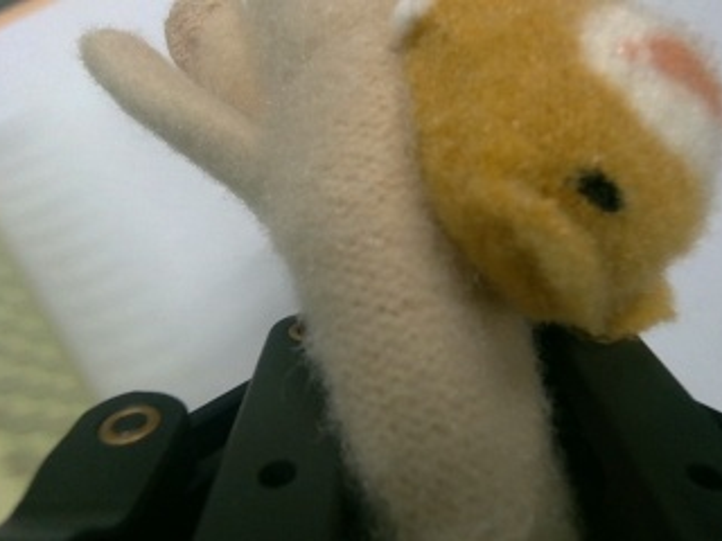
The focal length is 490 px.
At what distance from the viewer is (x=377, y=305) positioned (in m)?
0.060

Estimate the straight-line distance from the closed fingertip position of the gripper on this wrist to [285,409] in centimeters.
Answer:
5.5

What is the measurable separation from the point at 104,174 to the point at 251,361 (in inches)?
4.86

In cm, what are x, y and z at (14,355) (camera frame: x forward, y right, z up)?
(18.3, -12.4, -3.0)

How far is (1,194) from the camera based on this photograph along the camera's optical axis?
0.820ft

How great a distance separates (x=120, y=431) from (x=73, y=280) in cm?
19.6

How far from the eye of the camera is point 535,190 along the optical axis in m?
0.055

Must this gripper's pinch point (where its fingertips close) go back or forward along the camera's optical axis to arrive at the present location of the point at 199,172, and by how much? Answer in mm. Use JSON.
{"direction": "forward", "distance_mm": 135}

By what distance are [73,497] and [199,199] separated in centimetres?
20.1

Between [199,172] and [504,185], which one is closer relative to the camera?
[504,185]

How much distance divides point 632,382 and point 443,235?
34mm

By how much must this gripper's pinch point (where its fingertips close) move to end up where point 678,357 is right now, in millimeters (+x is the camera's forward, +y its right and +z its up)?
(83, 114, -34)

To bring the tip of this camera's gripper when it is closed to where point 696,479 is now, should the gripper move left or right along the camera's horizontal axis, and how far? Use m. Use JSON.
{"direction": "right", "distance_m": 0.020}

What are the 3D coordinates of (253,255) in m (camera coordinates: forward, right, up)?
(0.228, -0.048, 0.007)

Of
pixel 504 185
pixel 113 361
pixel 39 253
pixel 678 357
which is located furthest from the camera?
pixel 39 253

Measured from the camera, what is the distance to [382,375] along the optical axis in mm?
60

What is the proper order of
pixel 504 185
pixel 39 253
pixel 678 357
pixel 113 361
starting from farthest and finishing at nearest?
pixel 39 253 → pixel 113 361 → pixel 678 357 → pixel 504 185

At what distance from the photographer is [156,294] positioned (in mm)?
226

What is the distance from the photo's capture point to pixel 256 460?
58 millimetres

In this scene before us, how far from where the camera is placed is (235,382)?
0.209m

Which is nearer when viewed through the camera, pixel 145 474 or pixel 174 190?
pixel 145 474

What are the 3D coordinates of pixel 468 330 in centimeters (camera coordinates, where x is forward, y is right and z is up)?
(6.1, 1.4, -0.8)

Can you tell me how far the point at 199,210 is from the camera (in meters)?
0.238

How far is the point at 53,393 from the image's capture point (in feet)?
0.608

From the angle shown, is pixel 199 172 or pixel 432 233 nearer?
pixel 432 233

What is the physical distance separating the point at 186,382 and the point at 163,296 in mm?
41

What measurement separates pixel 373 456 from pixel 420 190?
0.110ft
